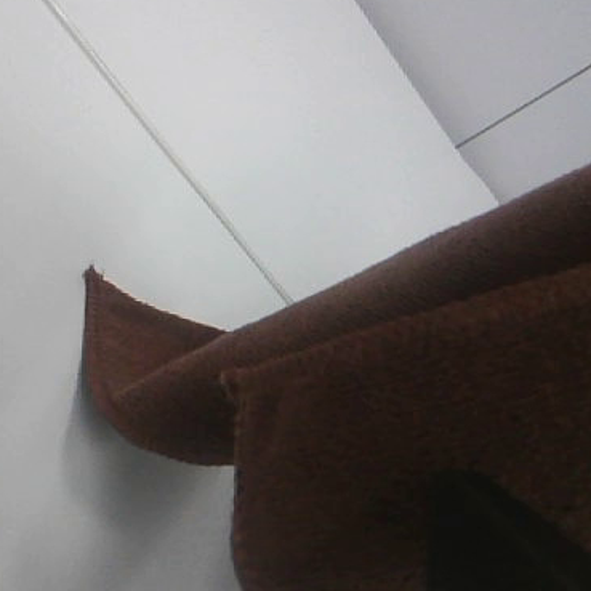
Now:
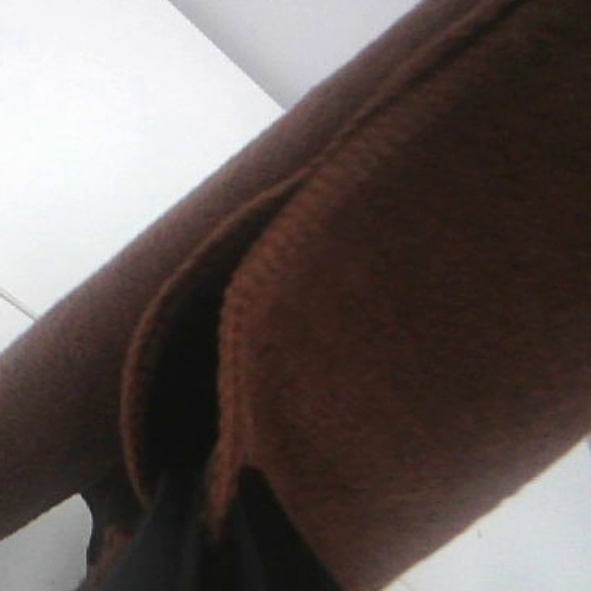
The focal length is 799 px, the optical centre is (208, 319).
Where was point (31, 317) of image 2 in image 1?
[266, 218]
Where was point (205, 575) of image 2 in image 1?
on the gripper
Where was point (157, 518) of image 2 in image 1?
on the gripper
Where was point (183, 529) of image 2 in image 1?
on the gripper
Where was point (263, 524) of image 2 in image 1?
on the gripper
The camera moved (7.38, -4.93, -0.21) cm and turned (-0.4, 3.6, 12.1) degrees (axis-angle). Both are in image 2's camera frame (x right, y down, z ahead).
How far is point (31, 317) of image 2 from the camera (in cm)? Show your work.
Same point in image 1: (266, 218)
Lens distortion: small
Without the rotation = (266, 218) rotated by (0.4, -3.6, -12.1) degrees = (193, 208)
Parallax in x = 193 − 31 = 162 px
Pixels from centre = 193 − 208 = -15 px
Depth = (focal length × move right − pixels from centre × move ahead) ÷ parallax = (799 × 7.38 − (-15) × (-0.21)) ÷ 162 = (5896.62 − 3.15) ÷ 162 = 5893.47 ÷ 162 = 36.4 cm
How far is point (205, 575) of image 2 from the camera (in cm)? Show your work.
Same point in image 1: it moves with the camera, so can't triangulate
Estimated depth ≈ 9.9 cm
